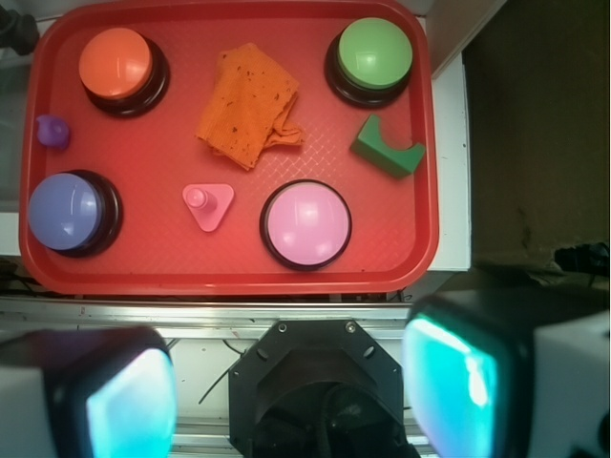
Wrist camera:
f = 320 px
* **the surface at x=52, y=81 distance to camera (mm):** 290
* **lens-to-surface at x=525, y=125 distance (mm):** 276
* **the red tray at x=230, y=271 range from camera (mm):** 285
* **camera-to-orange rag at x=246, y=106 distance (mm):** 272
